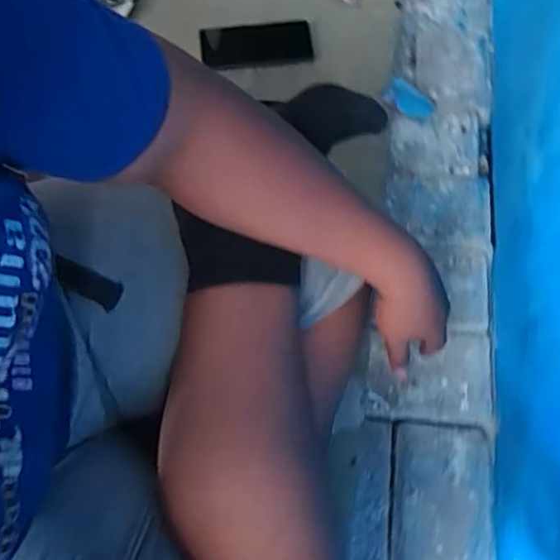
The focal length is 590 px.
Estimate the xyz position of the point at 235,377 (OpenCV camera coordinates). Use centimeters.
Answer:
(-3.8, 8.2, 49.9)

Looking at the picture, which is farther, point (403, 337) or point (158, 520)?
point (403, 337)

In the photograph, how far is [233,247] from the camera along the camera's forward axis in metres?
0.550

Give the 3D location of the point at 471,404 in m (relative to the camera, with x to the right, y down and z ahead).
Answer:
(0.224, 0.146, 0.691)

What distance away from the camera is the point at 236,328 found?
509 millimetres

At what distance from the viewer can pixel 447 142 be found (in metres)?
0.816

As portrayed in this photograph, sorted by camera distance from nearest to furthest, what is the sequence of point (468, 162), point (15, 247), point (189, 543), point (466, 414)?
point (15, 247), point (189, 543), point (466, 414), point (468, 162)

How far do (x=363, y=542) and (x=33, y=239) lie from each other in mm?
481

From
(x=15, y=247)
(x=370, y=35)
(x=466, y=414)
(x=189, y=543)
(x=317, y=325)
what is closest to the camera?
(x=15, y=247)

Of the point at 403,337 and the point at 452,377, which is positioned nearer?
the point at 403,337

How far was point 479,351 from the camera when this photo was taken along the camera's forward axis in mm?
705

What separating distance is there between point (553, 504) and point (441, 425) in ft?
0.652

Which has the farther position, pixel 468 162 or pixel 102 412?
pixel 468 162

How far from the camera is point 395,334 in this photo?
56.5 cm

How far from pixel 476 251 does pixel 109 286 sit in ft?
1.503

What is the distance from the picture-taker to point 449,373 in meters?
0.694

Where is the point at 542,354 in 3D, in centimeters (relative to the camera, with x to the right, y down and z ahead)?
(26.0, 7.4, 58.8)

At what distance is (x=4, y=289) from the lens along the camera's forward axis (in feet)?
1.104

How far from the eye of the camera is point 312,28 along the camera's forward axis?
35.16 inches

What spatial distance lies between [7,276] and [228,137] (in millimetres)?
185

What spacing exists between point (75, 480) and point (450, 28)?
800mm

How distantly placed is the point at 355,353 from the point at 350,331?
39mm

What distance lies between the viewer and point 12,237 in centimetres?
33.8
